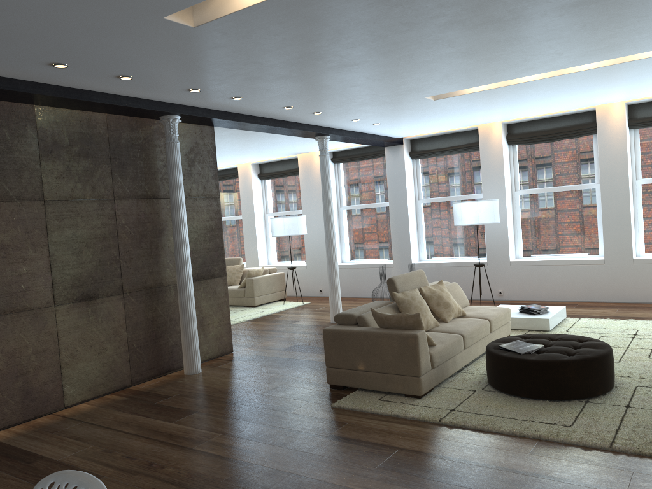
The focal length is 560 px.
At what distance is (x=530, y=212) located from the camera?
960 cm

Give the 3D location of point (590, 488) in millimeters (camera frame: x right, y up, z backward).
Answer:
(1487, -1372, -3174)

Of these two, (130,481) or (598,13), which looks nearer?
(130,481)

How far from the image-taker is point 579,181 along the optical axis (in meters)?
9.16

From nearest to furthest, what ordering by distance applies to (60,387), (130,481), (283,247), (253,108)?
(130,481) < (60,387) < (253,108) < (283,247)

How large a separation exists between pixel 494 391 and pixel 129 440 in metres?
3.05

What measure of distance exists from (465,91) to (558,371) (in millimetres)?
3694

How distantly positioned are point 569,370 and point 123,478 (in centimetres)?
341

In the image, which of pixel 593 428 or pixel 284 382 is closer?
pixel 593 428

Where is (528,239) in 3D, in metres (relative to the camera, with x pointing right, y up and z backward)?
(3.46, 0.08, -9.66)

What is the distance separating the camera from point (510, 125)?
31.6 feet

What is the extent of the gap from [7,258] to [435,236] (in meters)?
7.45

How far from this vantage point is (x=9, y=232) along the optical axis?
5058 mm

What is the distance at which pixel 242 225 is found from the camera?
42.6 feet

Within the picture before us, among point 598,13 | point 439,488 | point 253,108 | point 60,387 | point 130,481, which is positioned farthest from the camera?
point 253,108

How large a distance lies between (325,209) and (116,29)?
204 inches

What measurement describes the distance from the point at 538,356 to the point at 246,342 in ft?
14.2

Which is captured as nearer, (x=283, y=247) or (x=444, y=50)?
(x=444, y=50)

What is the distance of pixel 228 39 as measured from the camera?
4161 millimetres

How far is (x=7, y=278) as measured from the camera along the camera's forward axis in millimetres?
5033

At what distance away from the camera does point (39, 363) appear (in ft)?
17.2

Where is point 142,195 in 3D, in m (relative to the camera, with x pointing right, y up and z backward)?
(-2.02, 0.55, -6.24)

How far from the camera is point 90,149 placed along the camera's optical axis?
5743 mm
